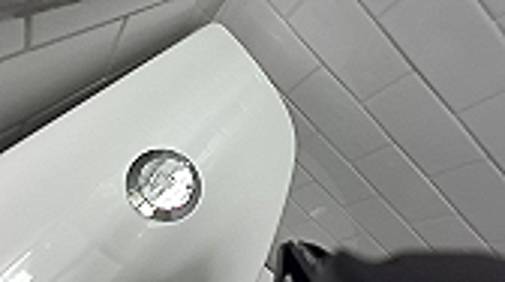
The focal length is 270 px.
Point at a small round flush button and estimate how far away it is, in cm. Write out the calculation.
Pixel: (163, 181)
Opposite edges: (127, 186), (199, 186)
Size in pixels = 199 - 127 = 72 px
Physical size: about 5.6 cm
Depth = focal length * physical size / size in pixels = 270 * 5.6 / 72 = 21.0 cm
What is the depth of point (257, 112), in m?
0.316
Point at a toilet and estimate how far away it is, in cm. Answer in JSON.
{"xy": [145, 184], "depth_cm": 20.3}
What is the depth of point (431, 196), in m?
0.407
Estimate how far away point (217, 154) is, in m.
0.255
